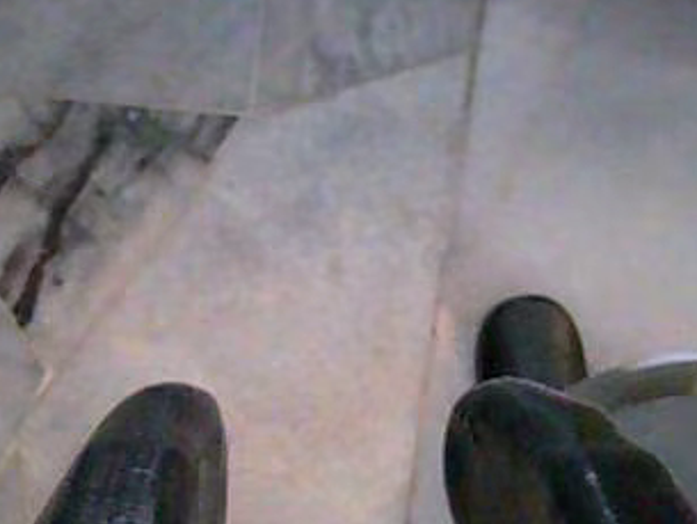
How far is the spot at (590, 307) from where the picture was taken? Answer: around 62.7 centimeters
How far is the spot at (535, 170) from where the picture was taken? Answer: around 63.4 centimeters
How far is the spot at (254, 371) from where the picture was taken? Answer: around 63.2 centimeters
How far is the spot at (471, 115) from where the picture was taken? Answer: around 63.9 centimeters
